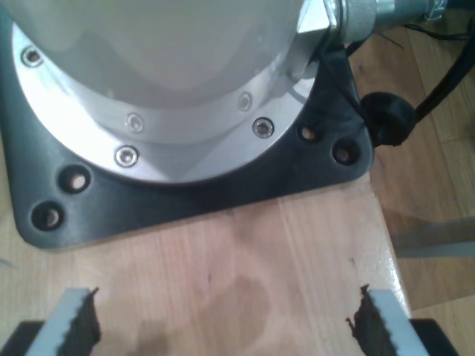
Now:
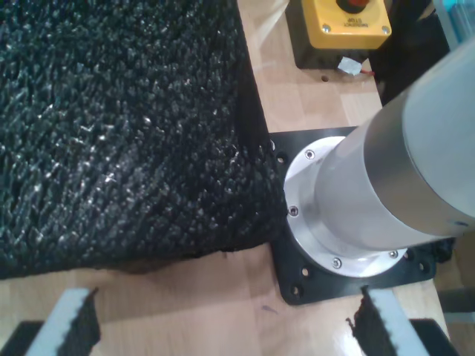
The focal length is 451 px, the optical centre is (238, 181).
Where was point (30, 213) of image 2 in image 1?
out of view
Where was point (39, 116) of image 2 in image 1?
out of view
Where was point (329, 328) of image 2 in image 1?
[128, 288]
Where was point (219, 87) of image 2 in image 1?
out of view
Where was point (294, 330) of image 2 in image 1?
[47, 297]
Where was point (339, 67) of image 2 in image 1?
out of view
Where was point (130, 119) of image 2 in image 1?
out of view
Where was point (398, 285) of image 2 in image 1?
[283, 193]
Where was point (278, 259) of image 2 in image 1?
[9, 157]
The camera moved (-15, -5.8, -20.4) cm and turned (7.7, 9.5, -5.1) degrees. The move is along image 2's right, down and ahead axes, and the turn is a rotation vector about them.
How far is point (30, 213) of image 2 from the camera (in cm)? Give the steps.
Same point in image 1: out of view, so can't triangulate
Depth by eye ≈ 24.2 cm
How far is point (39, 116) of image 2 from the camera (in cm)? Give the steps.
Same point in image 1: out of view, so can't triangulate
Depth by eye ≈ 26.1 cm
